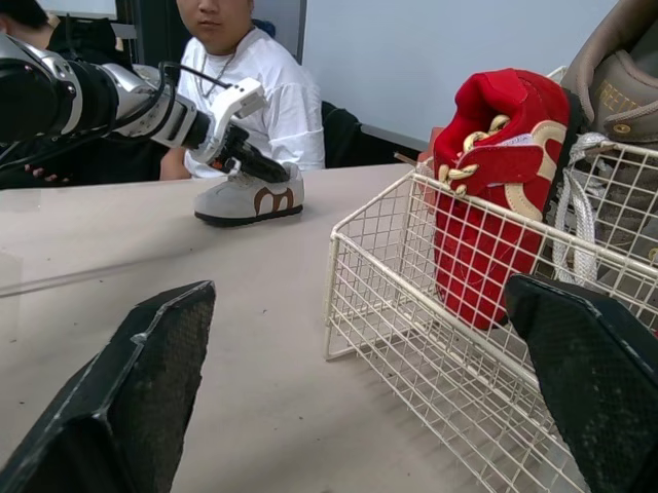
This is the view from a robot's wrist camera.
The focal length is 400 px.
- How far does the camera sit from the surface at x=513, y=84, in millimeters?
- approx. 221 millimeters
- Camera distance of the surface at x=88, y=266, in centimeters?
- approx. 39.5 centimeters
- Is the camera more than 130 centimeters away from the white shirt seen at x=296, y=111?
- no
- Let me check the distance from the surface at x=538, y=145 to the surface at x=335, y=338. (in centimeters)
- approx. 20.2 centimeters
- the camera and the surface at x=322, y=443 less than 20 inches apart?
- yes
